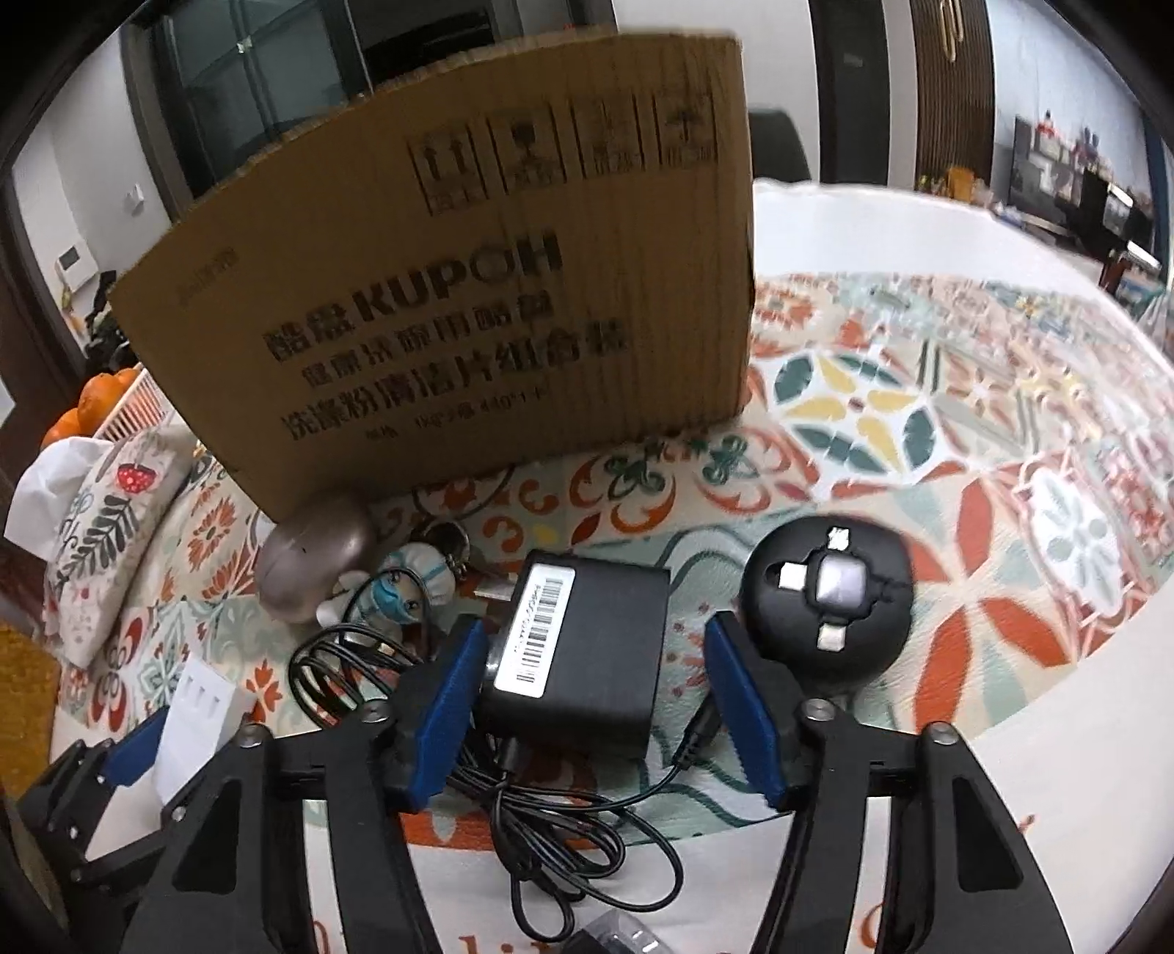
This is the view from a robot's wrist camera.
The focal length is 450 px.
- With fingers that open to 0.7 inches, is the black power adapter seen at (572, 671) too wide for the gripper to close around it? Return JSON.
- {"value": true}
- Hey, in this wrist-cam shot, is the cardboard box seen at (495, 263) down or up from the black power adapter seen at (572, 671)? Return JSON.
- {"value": "up"}
